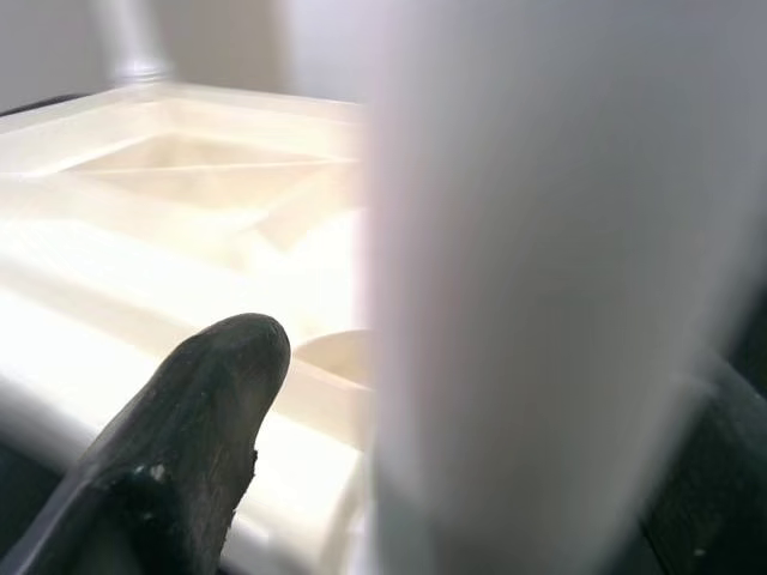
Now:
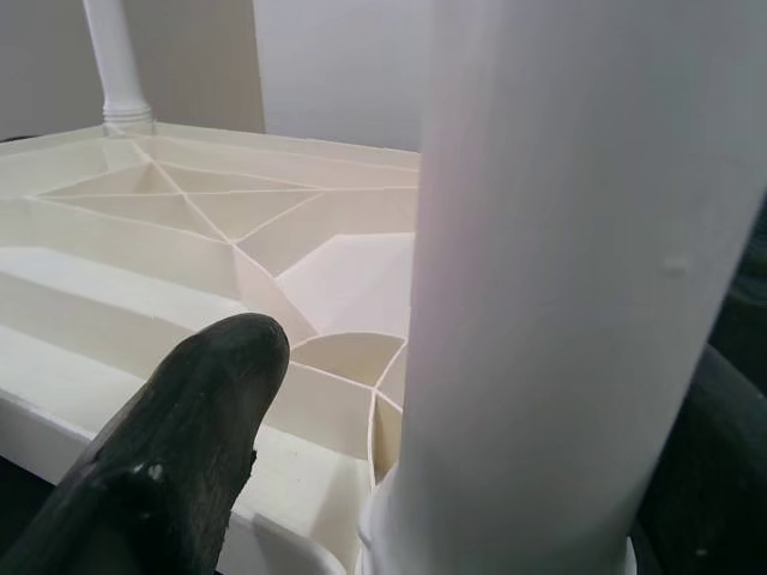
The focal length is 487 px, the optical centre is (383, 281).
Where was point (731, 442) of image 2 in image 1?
on the gripper
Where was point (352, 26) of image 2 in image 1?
out of view
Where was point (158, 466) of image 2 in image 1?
on the gripper
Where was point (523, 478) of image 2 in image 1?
out of view
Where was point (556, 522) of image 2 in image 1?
out of view
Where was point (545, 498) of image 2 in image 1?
out of view
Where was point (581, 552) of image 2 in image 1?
out of view
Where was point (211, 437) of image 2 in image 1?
on the gripper
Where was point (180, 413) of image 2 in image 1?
on the gripper
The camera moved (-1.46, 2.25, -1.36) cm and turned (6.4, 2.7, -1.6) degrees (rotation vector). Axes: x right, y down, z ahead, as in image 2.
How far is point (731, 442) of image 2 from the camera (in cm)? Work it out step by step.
Same point in image 1: it moves with the camera, so can't triangulate
Depth ≈ 5.8 cm
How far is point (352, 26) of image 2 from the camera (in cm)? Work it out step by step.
Same point in image 1: out of view, so can't triangulate
Depth ≈ 51.0 cm
